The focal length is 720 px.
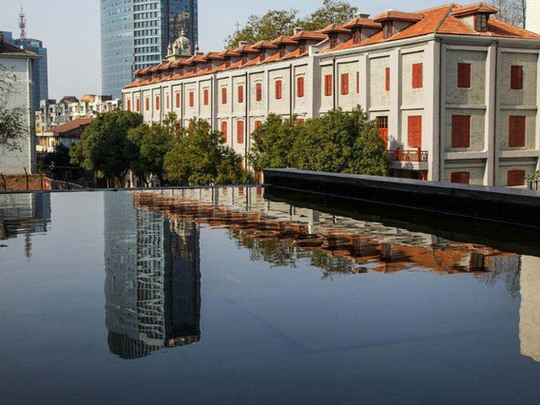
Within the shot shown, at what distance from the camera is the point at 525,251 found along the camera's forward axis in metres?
9.01

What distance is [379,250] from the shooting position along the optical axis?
30.9 feet

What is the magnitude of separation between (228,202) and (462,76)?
24.1m

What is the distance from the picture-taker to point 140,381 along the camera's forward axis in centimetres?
449

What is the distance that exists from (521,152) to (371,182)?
1033 inches

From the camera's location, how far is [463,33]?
36269 millimetres

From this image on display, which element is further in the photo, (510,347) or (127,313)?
(127,313)

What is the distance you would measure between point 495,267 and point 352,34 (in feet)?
123

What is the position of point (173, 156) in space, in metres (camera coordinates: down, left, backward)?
(-3.26, 6.81, -51.14)

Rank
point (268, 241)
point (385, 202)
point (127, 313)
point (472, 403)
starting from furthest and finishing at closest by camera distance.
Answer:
point (385, 202), point (268, 241), point (127, 313), point (472, 403)

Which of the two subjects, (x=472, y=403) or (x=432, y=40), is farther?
(x=432, y=40)

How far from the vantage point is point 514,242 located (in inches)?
380

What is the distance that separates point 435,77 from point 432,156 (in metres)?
3.91

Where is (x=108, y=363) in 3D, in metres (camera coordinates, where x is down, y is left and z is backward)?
(1.08, 1.08, -4.85)

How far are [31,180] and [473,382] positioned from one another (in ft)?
168

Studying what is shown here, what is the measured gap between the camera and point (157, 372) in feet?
15.3

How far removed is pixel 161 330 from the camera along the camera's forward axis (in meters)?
5.68

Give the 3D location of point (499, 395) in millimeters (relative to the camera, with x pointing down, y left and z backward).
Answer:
(1132, -1343, -4211)

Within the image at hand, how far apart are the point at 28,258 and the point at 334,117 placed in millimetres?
29906

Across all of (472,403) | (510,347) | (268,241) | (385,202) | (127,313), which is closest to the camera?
(472,403)

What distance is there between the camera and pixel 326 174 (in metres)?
17.4

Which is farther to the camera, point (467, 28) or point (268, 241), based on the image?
point (467, 28)

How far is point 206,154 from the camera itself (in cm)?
4844
